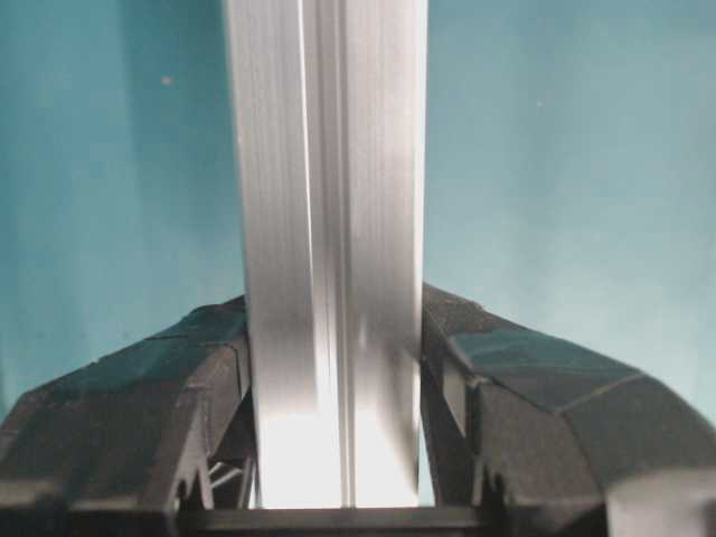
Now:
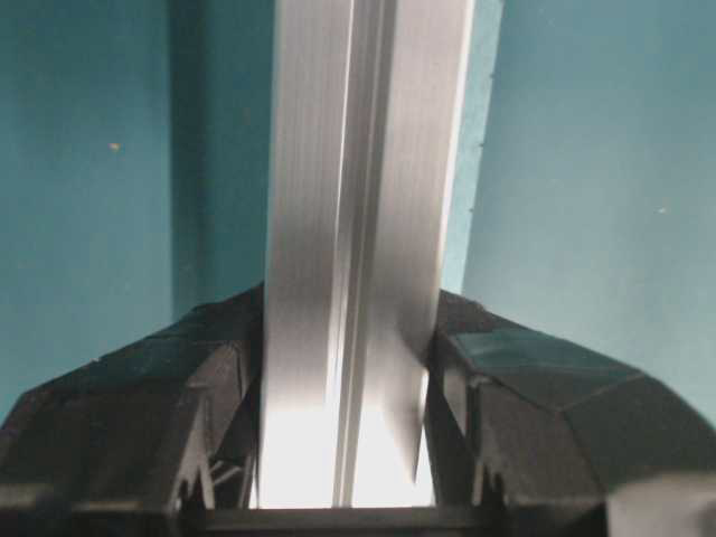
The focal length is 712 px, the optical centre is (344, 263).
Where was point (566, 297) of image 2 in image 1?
[480, 176]
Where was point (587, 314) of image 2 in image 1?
[496, 188]
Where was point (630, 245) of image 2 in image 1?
[518, 137]
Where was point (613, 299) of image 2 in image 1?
[512, 175]
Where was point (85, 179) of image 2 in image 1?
[162, 120]
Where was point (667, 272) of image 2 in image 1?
[545, 154]
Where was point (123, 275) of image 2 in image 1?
[189, 182]
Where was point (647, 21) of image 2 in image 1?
out of view
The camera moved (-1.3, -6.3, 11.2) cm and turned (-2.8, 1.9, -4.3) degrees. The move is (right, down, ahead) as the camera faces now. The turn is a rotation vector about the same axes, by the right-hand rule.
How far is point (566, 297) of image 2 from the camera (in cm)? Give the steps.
Same point in image 1: (480, 176)
Lens distortion: small
Corrected for the turn = (480, 176) rotated by (2.8, -1.9, 4.3) degrees = (464, 151)
Parallax in y = 151 - 297 = -146 px
Pixels from centre = 151 - 263 = -112 px
Depth = (focal length * move down - pixels from centre * move ahead) / parallax = (712 * (-6.3) - (-112) * 11.2) / (-146) = (-4485.6 - (-1254.4)) / (-146) = -3231.2 / (-146) = 22.1 cm
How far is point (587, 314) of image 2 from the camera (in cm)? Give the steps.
Same point in image 1: (496, 188)
Lens distortion: small
Corrected for the turn = (496, 188) rotated by (2.8, -1.9, 4.3) degrees = (479, 164)
Parallax in y = 164 - 314 = -150 px
Pixels from centre = 164 - 263 = -99 px
Depth = (focal length * move down - pixels from centre * move ahead) / parallax = (712 * (-6.3) - (-99) * 11.2) / (-150) = (-4485.6 - (-1108.8)) / (-150) = -3376.8 / (-150) = 22.5 cm
